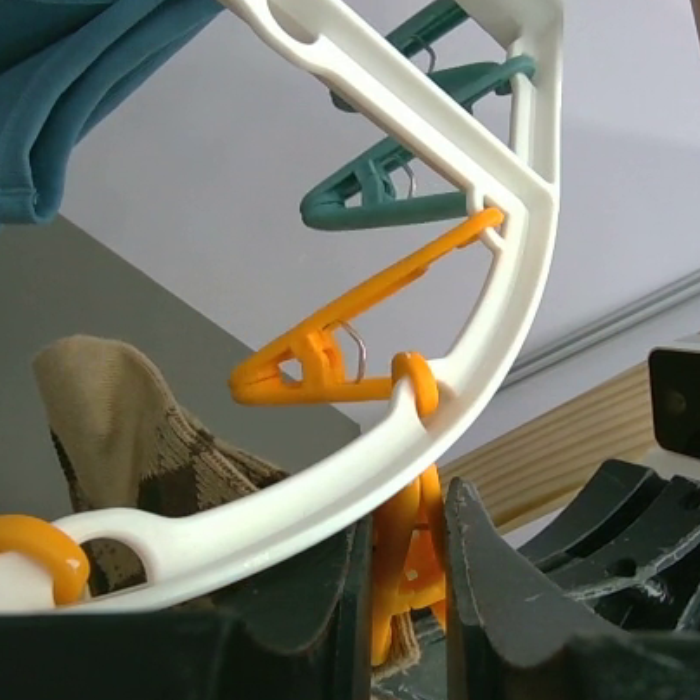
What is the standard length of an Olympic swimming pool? An Olympic swimming pool is 50 metres long.
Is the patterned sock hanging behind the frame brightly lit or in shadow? The patterned sock is mostly in shadow.
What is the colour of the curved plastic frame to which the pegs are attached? The curved plastic frame is white.
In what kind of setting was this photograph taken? Indoors, beneath a plain ceiling
